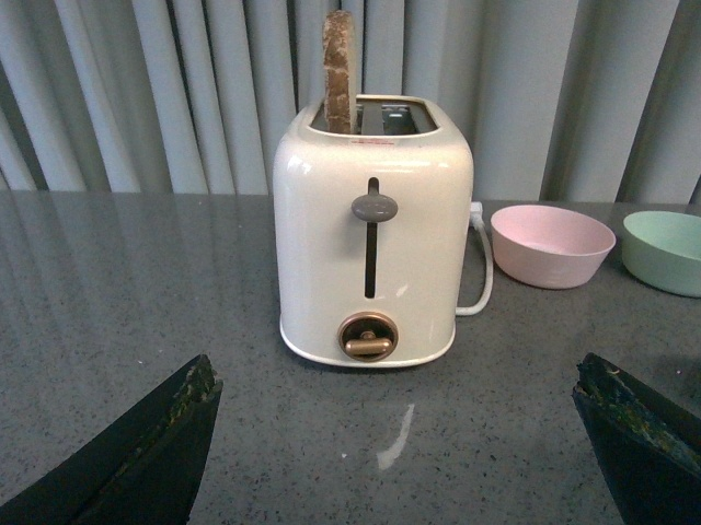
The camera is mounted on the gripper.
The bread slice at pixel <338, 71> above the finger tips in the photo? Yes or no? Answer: Yes.
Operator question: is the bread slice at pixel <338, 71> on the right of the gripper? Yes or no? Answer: No.
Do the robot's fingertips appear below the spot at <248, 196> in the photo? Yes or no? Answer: Yes.
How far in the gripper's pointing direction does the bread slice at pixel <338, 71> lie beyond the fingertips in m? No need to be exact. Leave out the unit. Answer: 0.24
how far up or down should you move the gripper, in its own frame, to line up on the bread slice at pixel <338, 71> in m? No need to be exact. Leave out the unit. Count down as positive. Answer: -0.04
